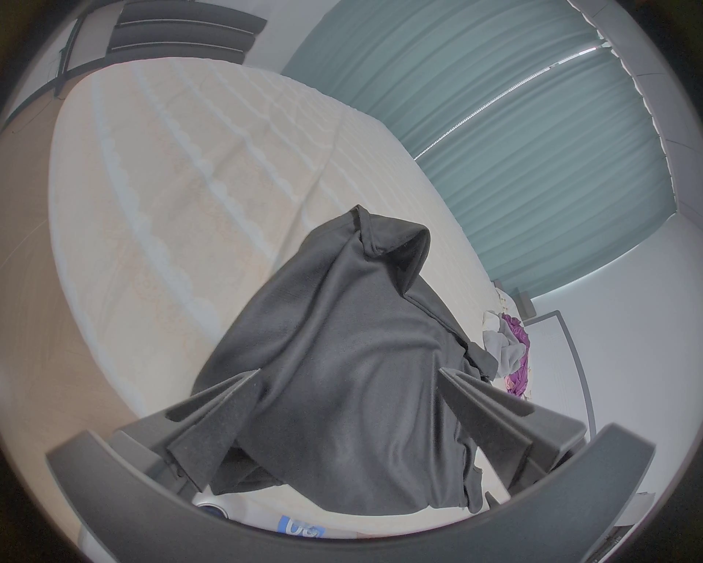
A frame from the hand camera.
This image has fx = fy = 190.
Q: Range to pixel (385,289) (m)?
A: Somewhere near 0.253m.
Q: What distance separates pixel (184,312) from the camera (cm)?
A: Close to 9.9cm.
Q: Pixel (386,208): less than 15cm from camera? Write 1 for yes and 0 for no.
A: 0
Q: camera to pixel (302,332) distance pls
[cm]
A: Around 13.9cm.
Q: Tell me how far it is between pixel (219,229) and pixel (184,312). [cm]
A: About 7.2cm.
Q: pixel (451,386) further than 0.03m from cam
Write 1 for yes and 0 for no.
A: 1
